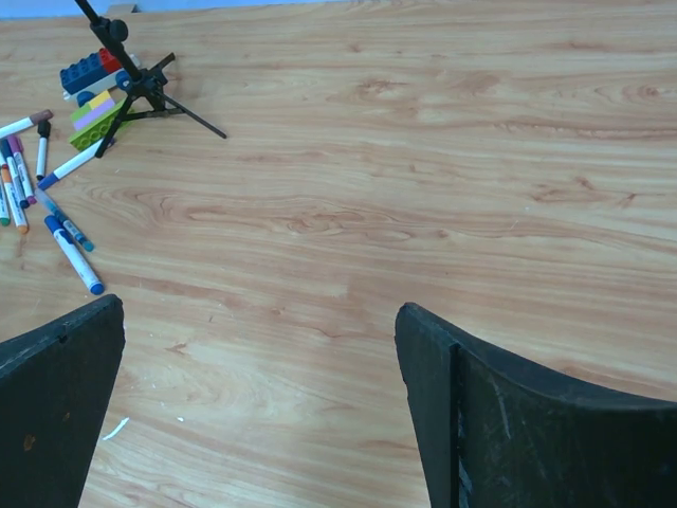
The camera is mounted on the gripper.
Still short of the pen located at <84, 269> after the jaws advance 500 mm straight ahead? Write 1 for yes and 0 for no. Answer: 0
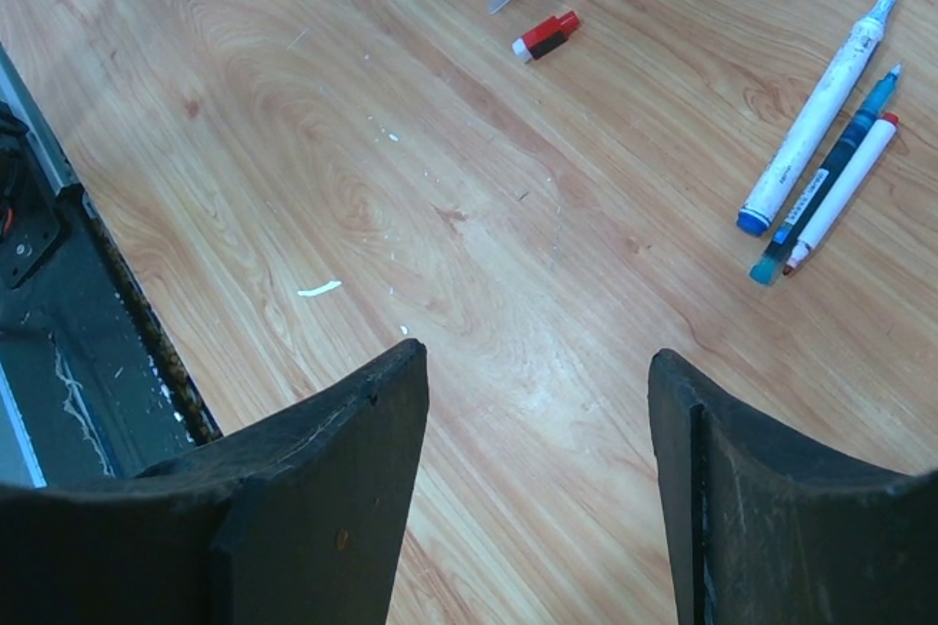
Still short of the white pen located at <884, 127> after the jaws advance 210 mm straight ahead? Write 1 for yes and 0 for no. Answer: 0
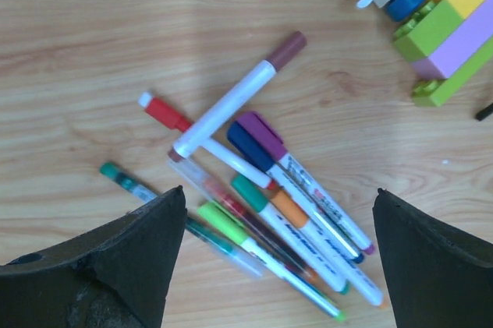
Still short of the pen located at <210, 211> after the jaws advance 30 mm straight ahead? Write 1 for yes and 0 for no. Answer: 1
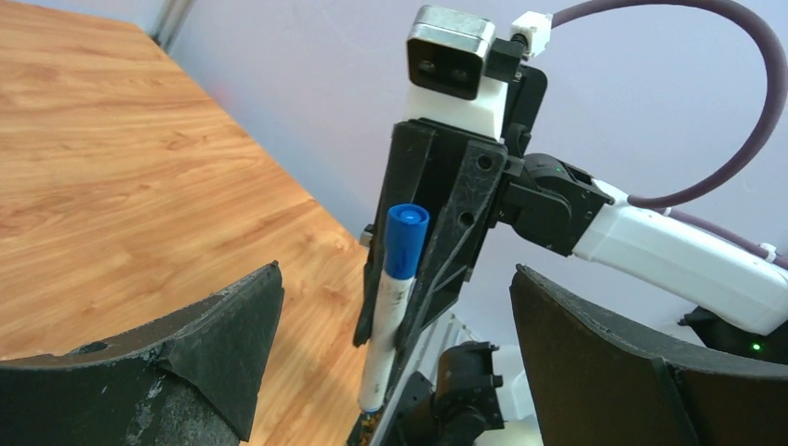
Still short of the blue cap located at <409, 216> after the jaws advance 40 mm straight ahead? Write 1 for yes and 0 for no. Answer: 0
